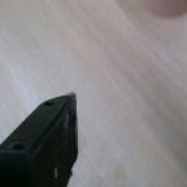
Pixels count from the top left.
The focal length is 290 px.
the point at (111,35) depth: 7.1 inches.
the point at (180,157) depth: 6.3 inches.
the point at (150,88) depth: 6.7 inches.
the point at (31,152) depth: 2.7 inches.
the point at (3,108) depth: 7.7 inches.
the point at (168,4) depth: 6.2 inches.
